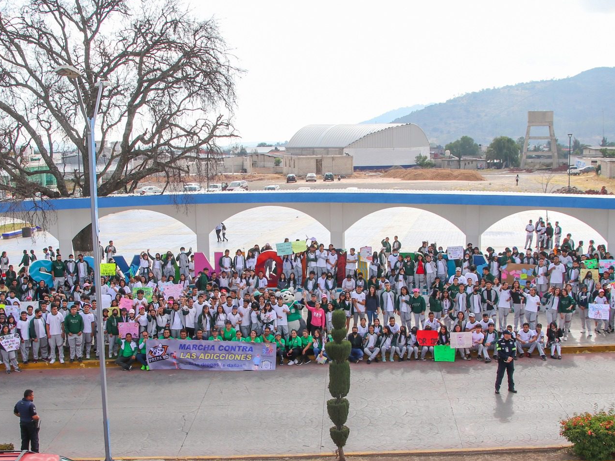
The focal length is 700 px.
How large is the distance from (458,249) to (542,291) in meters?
3.13

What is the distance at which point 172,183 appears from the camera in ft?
96.9

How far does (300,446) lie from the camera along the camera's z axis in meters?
13.1

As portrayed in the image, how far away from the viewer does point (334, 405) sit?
39.3 ft

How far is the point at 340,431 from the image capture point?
1190 centimetres

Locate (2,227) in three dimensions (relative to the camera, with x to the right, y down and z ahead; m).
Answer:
(-22.92, -0.22, 53.39)

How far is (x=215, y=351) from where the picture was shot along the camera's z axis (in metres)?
17.8

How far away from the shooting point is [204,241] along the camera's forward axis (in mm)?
28288

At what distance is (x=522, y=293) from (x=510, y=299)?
37 cm

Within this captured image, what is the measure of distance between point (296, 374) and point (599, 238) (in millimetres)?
28354

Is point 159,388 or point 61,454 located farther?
point 159,388

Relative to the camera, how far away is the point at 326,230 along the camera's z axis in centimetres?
4682

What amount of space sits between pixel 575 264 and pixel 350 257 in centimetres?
719

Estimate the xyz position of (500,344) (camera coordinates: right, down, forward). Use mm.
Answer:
(4170, 2465, 15042)

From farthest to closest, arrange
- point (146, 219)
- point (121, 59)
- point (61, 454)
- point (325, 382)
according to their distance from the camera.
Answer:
point (146, 219), point (121, 59), point (325, 382), point (61, 454)

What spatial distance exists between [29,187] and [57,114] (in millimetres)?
3571

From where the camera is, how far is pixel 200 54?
29.6 metres

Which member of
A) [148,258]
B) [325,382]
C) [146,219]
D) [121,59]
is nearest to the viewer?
[325,382]

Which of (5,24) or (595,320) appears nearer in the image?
(595,320)

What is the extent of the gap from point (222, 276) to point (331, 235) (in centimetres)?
600

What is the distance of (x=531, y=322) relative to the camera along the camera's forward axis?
61.8 ft

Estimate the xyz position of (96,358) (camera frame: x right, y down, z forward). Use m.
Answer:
(-5.69, 3.46, 18.98)

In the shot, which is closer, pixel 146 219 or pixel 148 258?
pixel 148 258
